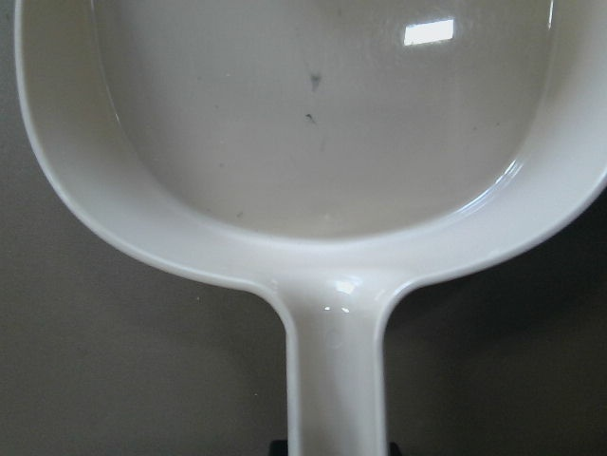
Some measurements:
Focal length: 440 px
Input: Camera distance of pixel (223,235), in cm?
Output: Maybe 19 cm.
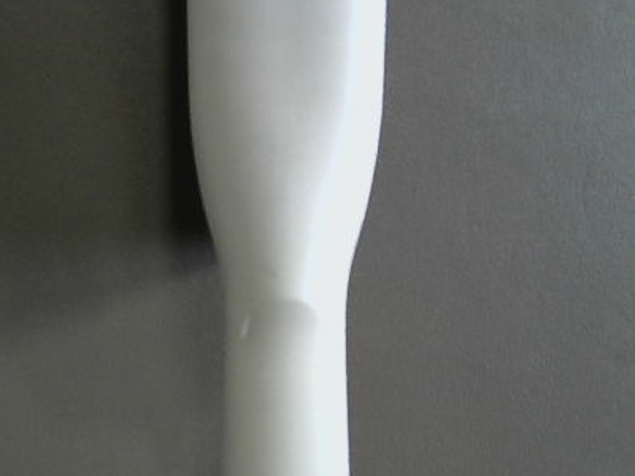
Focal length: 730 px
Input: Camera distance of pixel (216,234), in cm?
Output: Maybe 16 cm.
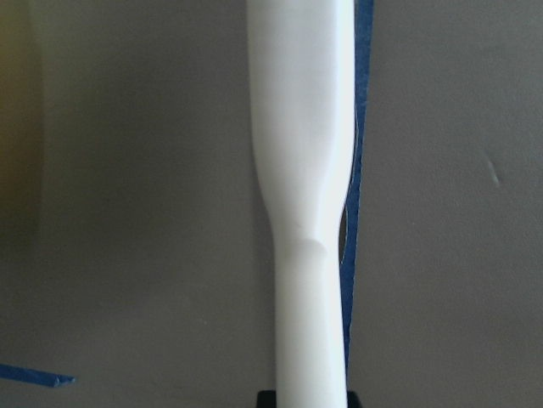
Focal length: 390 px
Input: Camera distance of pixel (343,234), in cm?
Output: Maybe 24 cm.
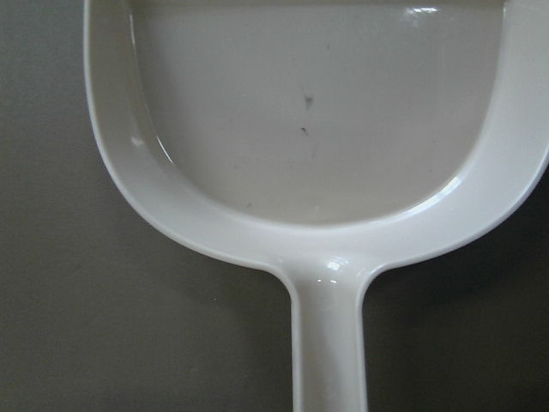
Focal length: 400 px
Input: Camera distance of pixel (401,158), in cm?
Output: Maybe 22 cm.
